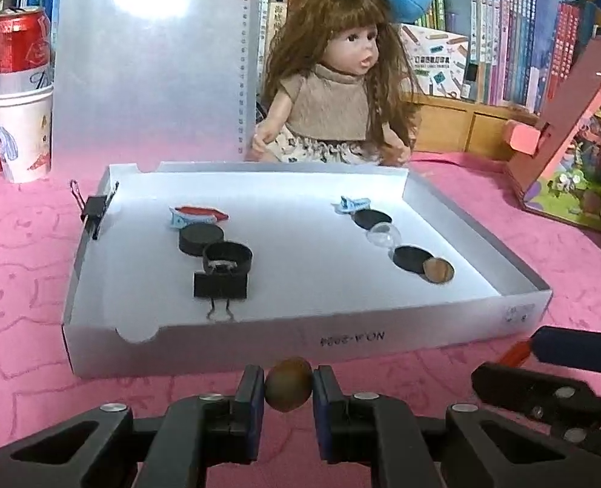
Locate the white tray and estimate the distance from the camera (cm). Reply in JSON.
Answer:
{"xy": [294, 338], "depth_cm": 22.6}

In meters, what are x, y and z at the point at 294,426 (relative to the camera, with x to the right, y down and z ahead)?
(-0.002, 0.086, 0.202)

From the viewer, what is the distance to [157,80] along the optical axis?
444 mm

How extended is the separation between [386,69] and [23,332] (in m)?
0.45

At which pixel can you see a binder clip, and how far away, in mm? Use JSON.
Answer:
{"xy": [220, 287], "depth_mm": 275}

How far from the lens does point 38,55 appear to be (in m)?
0.36

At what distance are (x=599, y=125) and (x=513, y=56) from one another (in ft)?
0.83

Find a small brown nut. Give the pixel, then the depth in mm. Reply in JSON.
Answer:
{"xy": [288, 384], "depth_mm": 134}

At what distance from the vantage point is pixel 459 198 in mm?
509

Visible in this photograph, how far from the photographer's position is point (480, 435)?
0.258ft

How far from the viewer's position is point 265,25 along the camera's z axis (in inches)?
19.40

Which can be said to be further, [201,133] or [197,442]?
[201,133]

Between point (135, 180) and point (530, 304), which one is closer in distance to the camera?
point (530, 304)

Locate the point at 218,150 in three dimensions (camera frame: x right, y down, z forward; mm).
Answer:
(-88, -101, 475)

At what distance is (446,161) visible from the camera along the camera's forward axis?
63.3 centimetres

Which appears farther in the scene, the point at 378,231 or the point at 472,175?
the point at 472,175

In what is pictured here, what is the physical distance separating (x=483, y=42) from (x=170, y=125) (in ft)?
1.54

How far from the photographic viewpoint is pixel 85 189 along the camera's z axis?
408mm

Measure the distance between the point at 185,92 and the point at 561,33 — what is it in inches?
25.46

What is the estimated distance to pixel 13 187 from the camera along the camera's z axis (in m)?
0.40
